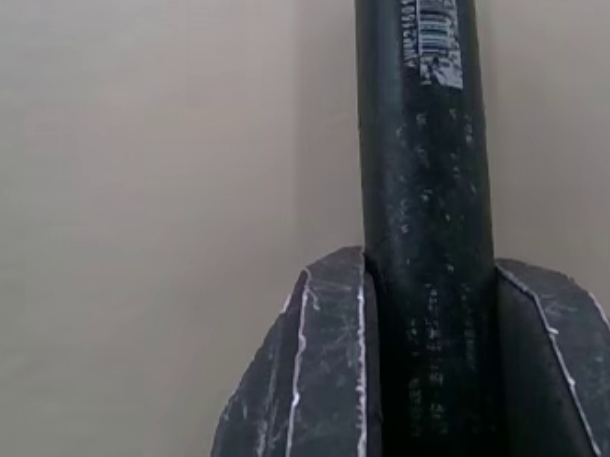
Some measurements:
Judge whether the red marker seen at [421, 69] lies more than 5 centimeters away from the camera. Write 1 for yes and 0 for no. 1
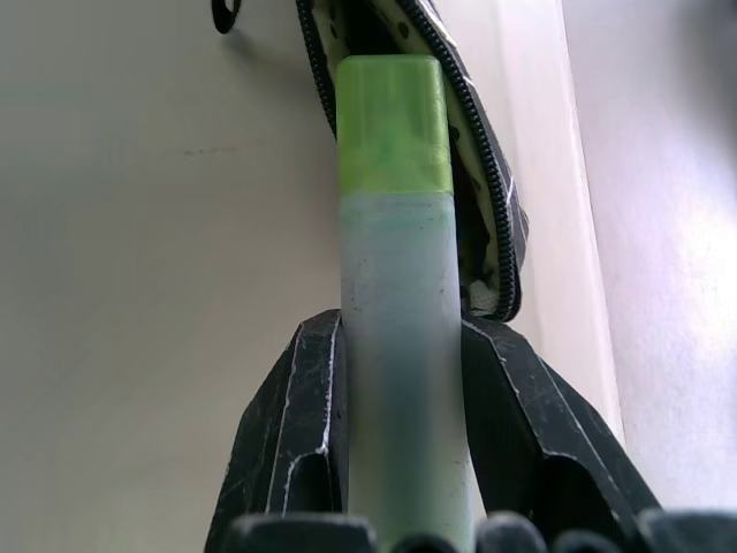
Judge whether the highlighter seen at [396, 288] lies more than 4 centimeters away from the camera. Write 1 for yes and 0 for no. 1
